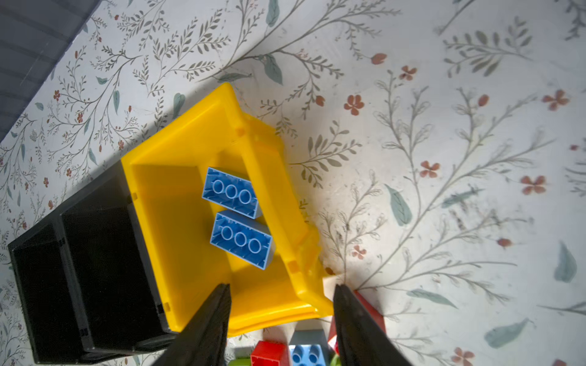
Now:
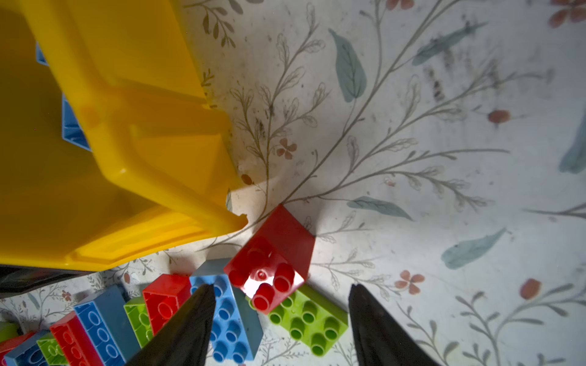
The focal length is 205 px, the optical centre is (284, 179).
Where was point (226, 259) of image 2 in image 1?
[312, 331]
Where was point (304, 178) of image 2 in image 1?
[372, 273]
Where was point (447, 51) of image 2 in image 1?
[462, 202]
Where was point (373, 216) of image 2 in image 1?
[427, 303]
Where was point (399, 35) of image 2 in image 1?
[430, 191]
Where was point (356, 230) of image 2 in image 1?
[415, 313]
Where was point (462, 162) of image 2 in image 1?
[486, 269]
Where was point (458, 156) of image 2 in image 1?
[482, 265]
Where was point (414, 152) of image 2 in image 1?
[451, 261]
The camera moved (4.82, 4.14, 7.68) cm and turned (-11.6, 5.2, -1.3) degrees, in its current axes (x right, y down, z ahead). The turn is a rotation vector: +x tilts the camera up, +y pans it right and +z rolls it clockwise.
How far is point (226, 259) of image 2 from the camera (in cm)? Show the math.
In image 1: (312, 331)
Lens distortion: small, but non-square pixels can throw off triangulation
Depth ≈ 15.2 cm
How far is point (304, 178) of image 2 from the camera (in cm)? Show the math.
In image 1: (372, 273)
Lens distortion: small, but non-square pixels can throw off triangulation
Depth ≈ 12.6 cm
